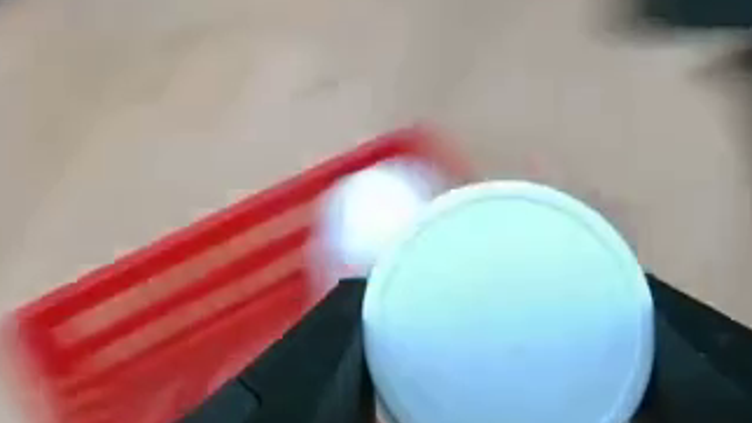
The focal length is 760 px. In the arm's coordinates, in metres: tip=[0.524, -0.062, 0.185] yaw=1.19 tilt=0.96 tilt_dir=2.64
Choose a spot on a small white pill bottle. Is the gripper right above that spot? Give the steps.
Small white pill bottle: at (510, 323)
Spot straight below the gripper: (490, 300)
Offset right in the picture ≈ -0.003 m
Offset up in the picture ≈ -0.010 m
Picture right, in the arm's axes = (cos(yaw), sin(yaw)) = (cos(1.19), sin(1.19)) = (0.372, 0.928)
Picture up, in the arm's axes = (-sin(yaw), cos(yaw)) = (-0.928, 0.372)
Move = offset right * picture right + offset up * picture up = -0.003 * (0.372, 0.928) + (-0.010) * (-0.928, 0.372) = (0.008, -0.007) m
Goal = tip + move = (0.524, -0.062) + (0.008, -0.007) = (0.532, -0.069) m
Distance to move = sqrt(0.008^2 + (-0.007)^2) = 0.011 m
Lined up (within 0.02 m)? 0.011 < 0.02, so yes
